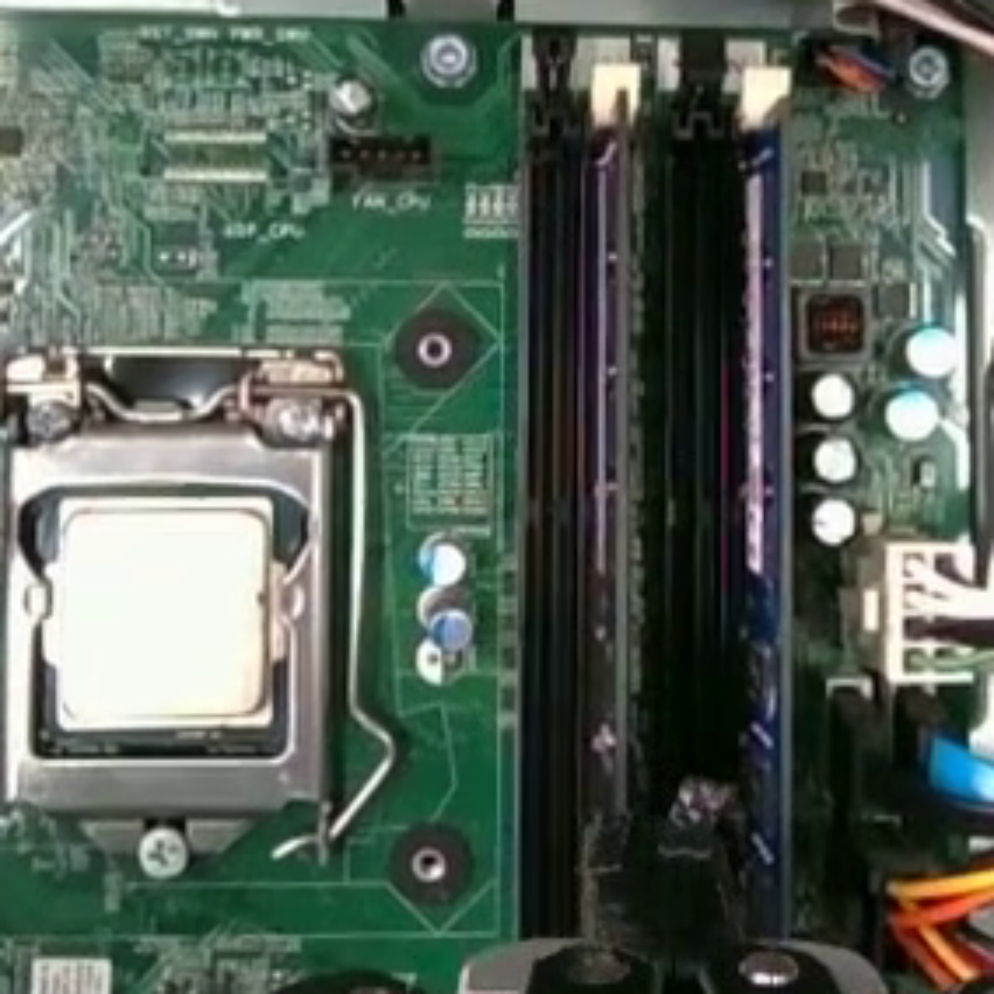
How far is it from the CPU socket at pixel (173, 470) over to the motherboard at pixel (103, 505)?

11 millimeters

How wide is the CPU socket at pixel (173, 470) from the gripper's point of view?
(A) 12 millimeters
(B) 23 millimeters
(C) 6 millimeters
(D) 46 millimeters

D

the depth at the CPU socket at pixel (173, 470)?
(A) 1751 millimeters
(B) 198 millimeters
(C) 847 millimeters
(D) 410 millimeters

B

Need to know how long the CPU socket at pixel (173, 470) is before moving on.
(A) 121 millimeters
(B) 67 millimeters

B

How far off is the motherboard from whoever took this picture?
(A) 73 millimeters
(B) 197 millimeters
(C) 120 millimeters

B

